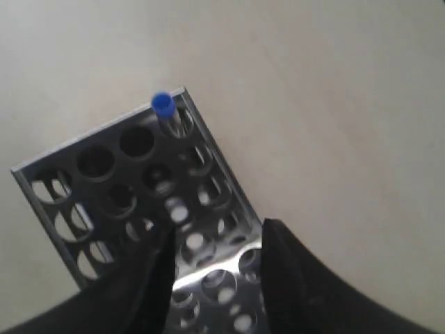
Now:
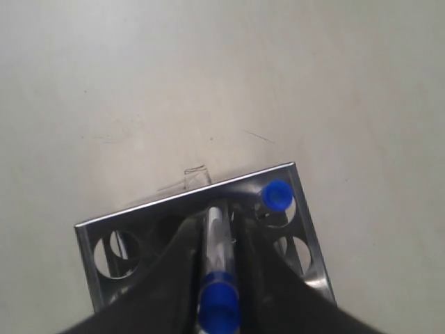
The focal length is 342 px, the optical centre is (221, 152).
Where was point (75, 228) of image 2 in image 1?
[12, 173]
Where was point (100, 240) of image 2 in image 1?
[40, 180]
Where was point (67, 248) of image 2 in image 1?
[25, 211]
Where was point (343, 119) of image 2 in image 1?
[245, 55]
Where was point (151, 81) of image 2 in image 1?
[66, 53]
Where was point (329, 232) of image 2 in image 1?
[250, 153]
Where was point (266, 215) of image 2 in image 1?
[172, 134]
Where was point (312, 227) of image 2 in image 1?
[211, 136]
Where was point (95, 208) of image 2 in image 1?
hidden
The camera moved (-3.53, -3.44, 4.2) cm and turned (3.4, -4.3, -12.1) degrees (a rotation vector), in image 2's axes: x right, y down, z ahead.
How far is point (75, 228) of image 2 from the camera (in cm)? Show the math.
Match in image 1: (12, 173)
Lens distortion: small
With the camera's turn undone = (12, 173) rotated by (-3.4, 4.3, 12.1) degrees = (43, 152)
Disparity in y = 152 - 228 = -76 px
Pixels from centre = 152 - 152 = 0 px
Depth = (focal length * move down - pixels from centre * move ahead) / disparity = (342 * (-3.44) - 0 * 4.2) / (-76) = (-1176.48 - 0) / (-76) = -1176.48 / (-76) = 15.5 cm
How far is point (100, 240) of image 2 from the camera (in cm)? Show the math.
Match in image 1: (40, 180)
Lens distortion: small
With the camera's turn undone = (40, 180) rotated by (-3.4, 4.3, 12.1) degrees = (67, 164)
Disparity in y = 164 - 240 = -76 px
Pixels from centre = 164 - 152 = 12 px
Depth = (focal length * move down - pixels from centre * move ahead) / disparity = (342 * (-3.44) - 12 * 4.2) / (-76) = (-1176.48 - 50.4) / (-76) = -1226.88 / (-76) = 16.1 cm
